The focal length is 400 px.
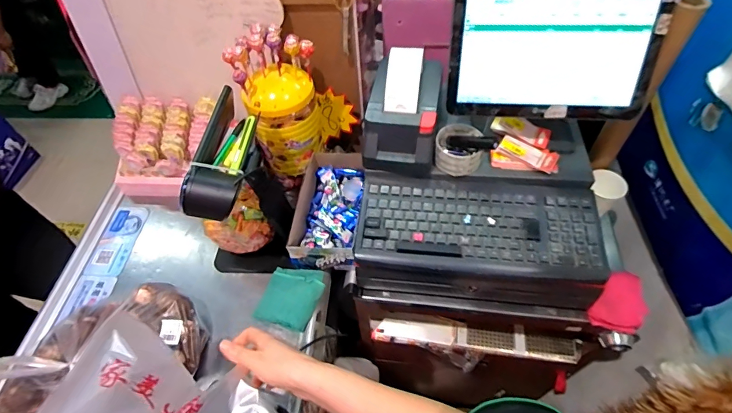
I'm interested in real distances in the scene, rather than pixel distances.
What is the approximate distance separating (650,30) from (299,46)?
53.2 cm

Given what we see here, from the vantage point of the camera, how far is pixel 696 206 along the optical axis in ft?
2.141

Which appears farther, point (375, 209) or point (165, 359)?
point (375, 209)

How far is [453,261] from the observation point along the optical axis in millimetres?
632

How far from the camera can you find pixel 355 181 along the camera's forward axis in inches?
34.08

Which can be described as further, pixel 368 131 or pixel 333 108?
pixel 333 108

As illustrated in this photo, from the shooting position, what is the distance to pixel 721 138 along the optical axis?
60.7cm

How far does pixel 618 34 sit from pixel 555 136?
0.615 feet

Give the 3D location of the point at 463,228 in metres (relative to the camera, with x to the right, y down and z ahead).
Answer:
(0.158, 0.036, 0.649)

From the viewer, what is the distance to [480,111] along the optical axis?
2.095ft

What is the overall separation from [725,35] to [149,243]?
1087 millimetres

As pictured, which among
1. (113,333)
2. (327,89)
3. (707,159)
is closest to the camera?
(113,333)

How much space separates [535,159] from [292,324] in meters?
0.506

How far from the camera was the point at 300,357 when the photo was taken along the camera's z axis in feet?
1.466

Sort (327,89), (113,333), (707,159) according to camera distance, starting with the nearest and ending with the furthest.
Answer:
(113,333), (707,159), (327,89)

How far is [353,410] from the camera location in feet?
1.356

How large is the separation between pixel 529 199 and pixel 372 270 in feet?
0.949

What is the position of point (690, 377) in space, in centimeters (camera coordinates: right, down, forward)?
(50.1, 26.4, 61.4)

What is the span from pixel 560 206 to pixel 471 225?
5.98 inches

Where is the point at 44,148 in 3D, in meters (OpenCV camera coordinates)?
(-1.828, -0.327, 2.260)

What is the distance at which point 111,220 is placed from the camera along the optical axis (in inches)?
34.12

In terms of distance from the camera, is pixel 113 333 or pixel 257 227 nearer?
pixel 113 333

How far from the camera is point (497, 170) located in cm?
69.4
